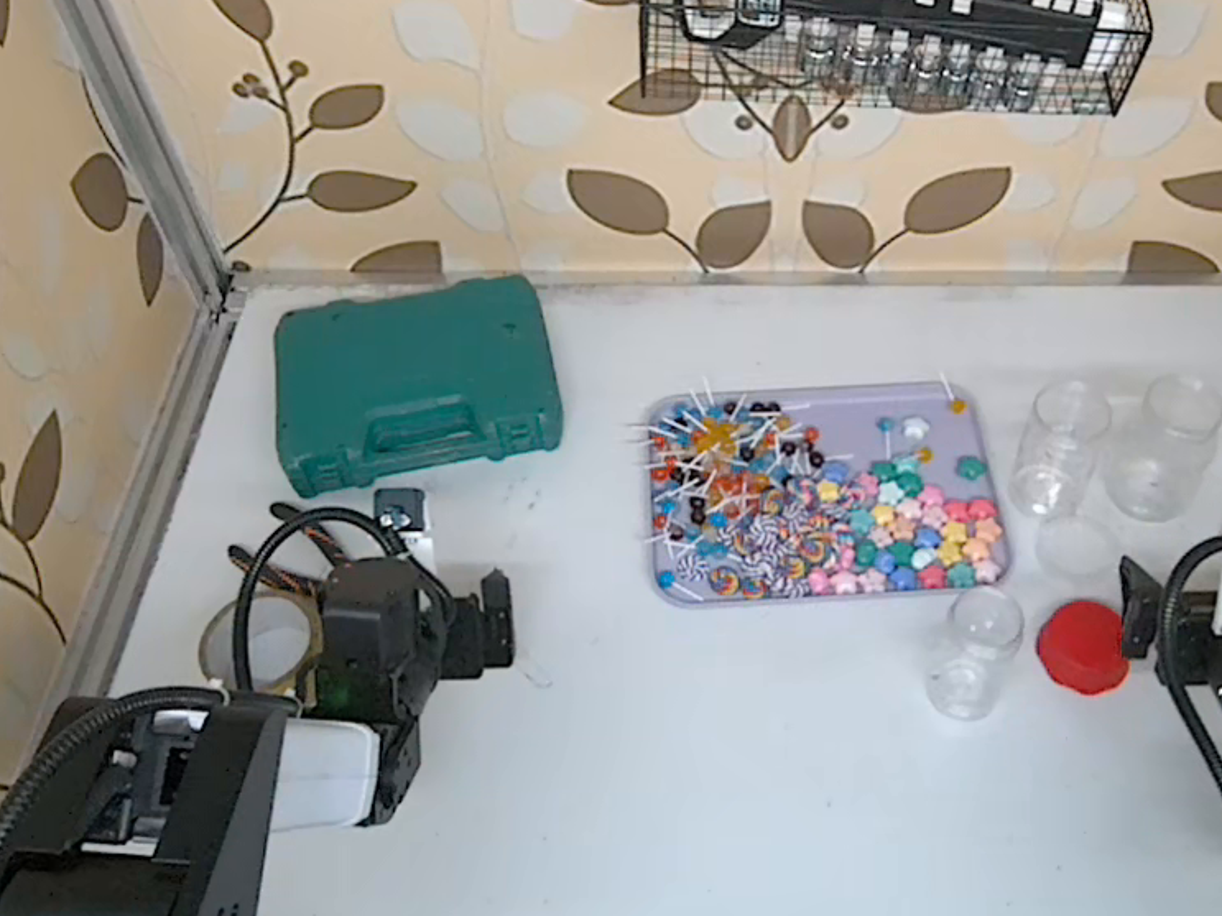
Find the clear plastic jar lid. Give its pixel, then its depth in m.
(1071, 550), 1.040 m
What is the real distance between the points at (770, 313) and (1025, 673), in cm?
46.3
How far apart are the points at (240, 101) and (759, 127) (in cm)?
47.3
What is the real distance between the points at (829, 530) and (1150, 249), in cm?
48.2
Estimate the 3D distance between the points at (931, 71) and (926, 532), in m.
0.378
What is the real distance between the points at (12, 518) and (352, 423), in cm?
26.9
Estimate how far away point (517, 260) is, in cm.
125.2
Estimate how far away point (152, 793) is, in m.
0.522
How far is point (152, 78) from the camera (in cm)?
109.0
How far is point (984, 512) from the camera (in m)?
1.037
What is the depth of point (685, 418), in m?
1.096
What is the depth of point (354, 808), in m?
0.667
